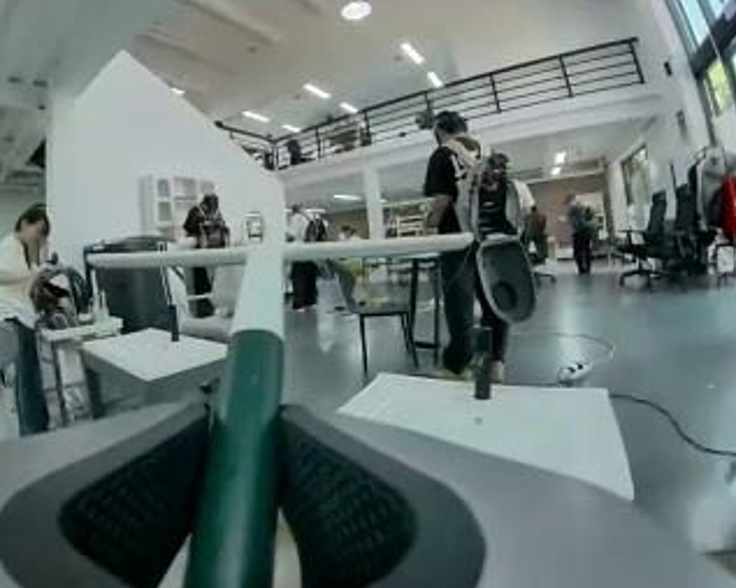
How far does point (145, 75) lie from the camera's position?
308.7 centimetres

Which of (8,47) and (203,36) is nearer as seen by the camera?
(8,47)

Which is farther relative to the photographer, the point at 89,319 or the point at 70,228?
the point at 70,228

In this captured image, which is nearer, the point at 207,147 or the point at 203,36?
the point at 207,147

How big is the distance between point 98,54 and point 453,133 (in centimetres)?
235.9

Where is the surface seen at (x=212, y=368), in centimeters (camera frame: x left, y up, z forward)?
(59.3, -31.3, 129.0)

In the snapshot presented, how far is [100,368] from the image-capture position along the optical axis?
48.08 inches

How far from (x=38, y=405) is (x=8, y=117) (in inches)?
123.20

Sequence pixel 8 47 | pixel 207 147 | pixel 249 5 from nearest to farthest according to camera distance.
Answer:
pixel 8 47, pixel 207 147, pixel 249 5

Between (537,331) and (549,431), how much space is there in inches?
99.69

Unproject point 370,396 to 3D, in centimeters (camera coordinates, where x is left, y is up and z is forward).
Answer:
(-1.3, -27.2, 96.0)

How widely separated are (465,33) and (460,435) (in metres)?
6.643

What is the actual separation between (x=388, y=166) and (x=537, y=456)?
608.4 centimetres

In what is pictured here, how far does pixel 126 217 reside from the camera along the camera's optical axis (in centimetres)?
296.7

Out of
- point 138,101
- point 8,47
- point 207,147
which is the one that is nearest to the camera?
point 8,47

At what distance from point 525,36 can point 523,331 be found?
4.905 m

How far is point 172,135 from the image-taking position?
3.539m

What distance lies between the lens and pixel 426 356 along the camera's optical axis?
102.03 inches

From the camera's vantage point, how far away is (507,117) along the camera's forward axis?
517.8cm

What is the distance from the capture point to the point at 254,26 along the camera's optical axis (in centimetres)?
559.2

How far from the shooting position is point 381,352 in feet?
9.206

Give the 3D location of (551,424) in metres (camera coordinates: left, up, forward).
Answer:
(-0.416, -0.291, 0.791)

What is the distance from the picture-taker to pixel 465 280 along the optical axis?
2008 mm
